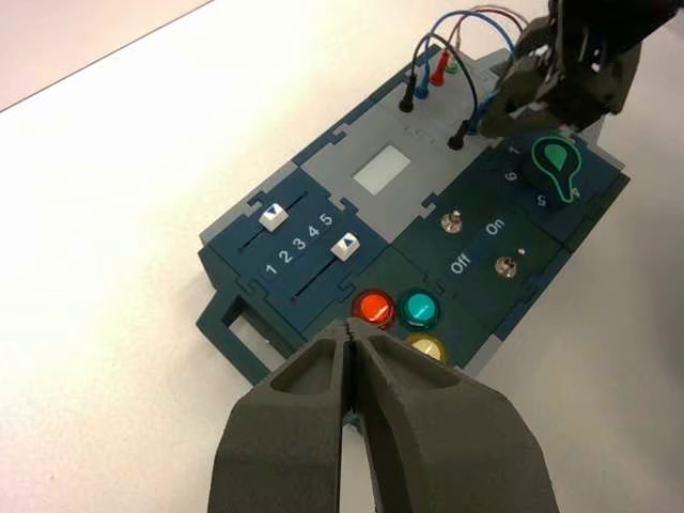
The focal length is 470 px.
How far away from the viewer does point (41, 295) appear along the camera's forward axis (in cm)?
38.4

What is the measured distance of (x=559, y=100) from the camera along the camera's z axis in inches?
11.57

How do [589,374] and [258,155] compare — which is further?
[258,155]

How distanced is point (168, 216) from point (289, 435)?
39.5 cm

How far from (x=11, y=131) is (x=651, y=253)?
25.83 inches

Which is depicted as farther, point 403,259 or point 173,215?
point 173,215

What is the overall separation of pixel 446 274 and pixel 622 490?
23.8 centimetres

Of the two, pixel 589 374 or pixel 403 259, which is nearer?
pixel 403 259

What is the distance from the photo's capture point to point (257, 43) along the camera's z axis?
20.98 inches

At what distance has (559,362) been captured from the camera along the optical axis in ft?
1.40

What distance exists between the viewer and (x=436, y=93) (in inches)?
16.90

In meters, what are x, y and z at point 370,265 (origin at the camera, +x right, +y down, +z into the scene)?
(0.021, 0.007, 0.353)

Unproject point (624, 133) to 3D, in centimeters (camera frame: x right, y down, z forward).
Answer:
(32.4, -14.2, 54.7)

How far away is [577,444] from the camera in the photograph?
0.40 meters

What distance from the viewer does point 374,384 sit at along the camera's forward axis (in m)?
0.10

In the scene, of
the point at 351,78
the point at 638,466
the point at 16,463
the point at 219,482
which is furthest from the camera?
the point at 351,78

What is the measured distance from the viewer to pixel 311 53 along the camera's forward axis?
0.54 meters

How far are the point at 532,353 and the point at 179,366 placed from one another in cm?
31.2

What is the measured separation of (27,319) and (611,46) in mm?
480

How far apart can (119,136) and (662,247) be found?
0.57 metres

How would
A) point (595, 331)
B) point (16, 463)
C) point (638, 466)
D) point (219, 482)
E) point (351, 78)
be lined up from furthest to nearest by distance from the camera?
1. point (351, 78)
2. point (595, 331)
3. point (638, 466)
4. point (16, 463)
5. point (219, 482)

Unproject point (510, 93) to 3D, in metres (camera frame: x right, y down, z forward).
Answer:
(0.121, -0.118, 0.341)

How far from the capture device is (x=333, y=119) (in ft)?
1.67
